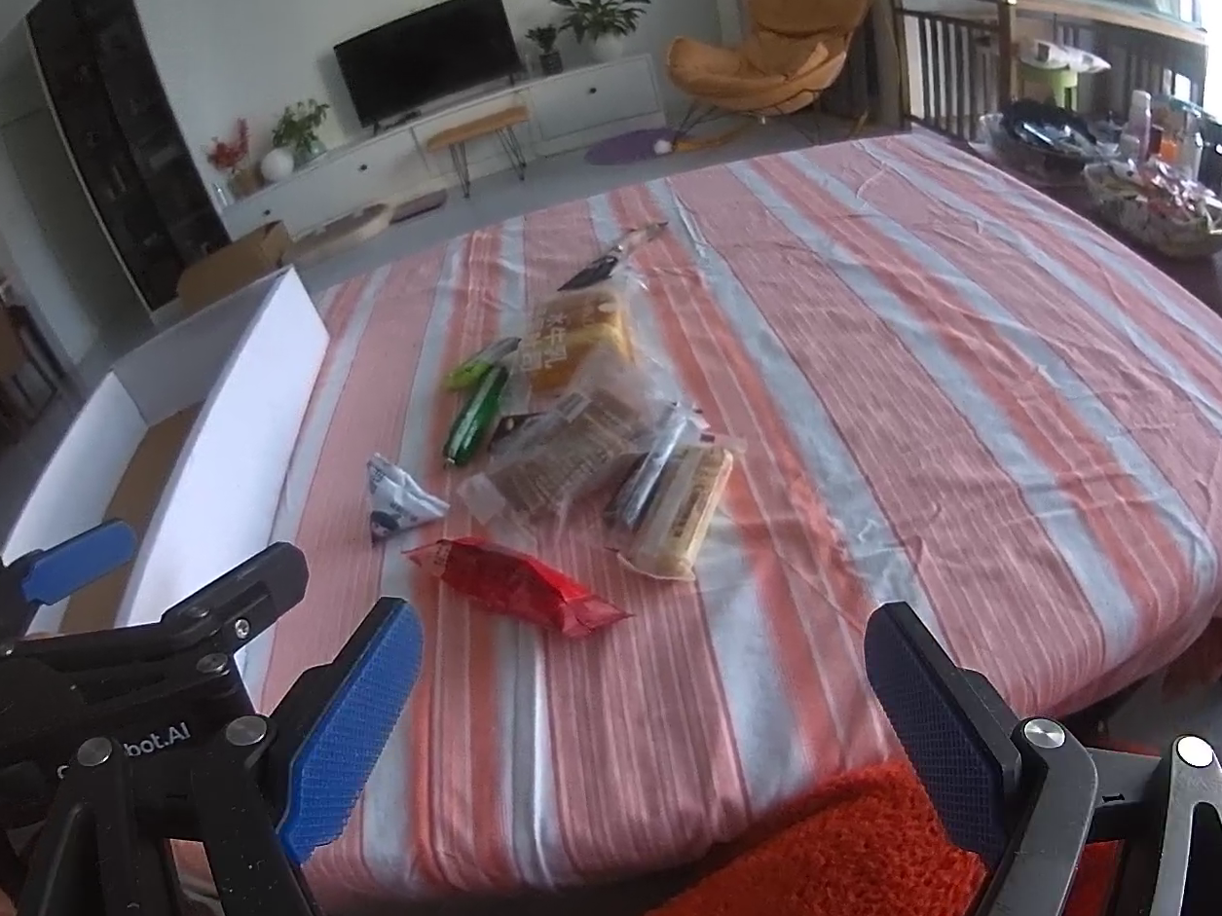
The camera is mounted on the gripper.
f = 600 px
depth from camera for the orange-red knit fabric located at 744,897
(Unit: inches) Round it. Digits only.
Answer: 6
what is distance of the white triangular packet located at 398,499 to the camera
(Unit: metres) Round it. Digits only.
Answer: 0.35
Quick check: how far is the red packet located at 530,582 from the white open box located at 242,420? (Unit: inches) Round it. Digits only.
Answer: 12
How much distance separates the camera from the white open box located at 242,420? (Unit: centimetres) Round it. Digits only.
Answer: 40
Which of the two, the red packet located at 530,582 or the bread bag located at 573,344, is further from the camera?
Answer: bread bag
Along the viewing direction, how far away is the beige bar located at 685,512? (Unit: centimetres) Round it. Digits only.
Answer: 32
